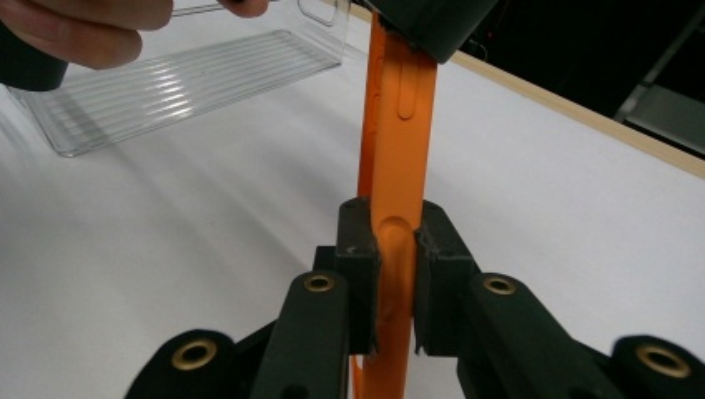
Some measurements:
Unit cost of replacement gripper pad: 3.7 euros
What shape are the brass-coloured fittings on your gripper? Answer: Round rings
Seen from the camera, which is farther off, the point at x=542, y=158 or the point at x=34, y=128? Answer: The point at x=542, y=158.
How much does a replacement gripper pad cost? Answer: A replacement gripper pad costs 3.7 euros.
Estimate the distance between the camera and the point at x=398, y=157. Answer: Approximately 8.0 cm.
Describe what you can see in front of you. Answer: My black gripper jaws are closed around an upright orange object above a white table with a light wooden edge. A clear ribbed plastic tray or bin lies on the table at the upper left, with someone's fingers visible above it. The area beyond the table is dark.
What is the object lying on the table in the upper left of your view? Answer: It is a clear plastic tray or bin with a ribbed surface.
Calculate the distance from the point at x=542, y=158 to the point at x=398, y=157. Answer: Approximately 26.1 cm.
